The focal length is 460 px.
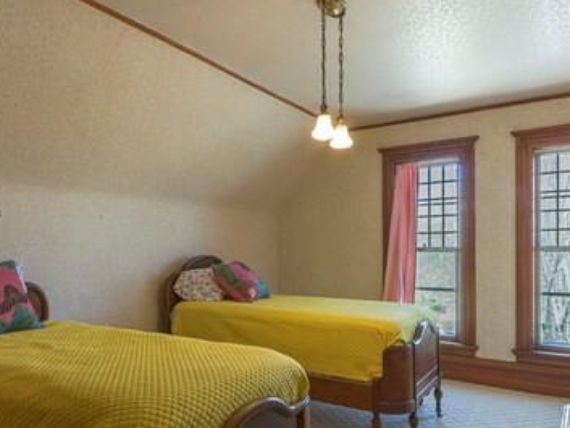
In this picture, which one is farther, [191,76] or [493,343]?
[493,343]

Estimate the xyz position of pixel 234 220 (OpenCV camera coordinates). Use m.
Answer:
(-0.57, 0.09, 5.09)

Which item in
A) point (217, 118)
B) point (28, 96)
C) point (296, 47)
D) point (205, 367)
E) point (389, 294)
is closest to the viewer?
point (205, 367)

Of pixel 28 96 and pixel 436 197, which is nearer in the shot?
pixel 28 96

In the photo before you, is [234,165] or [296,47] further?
[234,165]

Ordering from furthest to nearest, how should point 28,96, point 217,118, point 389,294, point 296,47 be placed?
point 389,294, point 217,118, point 296,47, point 28,96

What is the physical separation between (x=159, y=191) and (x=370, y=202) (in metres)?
2.31

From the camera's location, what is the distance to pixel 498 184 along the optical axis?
453 cm

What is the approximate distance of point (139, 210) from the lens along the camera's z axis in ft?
13.0

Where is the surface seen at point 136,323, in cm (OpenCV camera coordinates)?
(-129, 95, 382)

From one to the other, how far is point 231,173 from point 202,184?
34 centimetres

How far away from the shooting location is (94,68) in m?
2.87

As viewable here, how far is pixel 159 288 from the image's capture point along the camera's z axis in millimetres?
4044

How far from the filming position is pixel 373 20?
115 inches

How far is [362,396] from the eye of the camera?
2.94 m

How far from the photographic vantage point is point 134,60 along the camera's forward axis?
3031 mm

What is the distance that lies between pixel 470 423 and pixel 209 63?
3.26 m

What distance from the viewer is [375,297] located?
5022 mm

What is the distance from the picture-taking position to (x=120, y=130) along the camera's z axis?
11.0 feet

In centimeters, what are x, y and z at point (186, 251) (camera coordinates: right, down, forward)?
(-97, 37, 440)

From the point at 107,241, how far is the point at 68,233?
356 mm

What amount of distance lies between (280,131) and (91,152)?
1949mm

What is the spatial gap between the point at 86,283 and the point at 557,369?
13.3 ft
